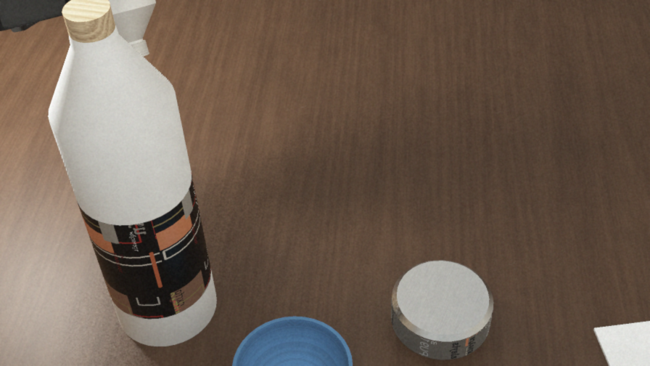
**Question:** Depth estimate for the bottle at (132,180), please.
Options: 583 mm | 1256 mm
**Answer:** 583 mm

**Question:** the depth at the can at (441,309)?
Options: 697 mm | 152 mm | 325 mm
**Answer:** 697 mm

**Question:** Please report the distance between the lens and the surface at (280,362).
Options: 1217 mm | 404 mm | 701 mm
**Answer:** 701 mm

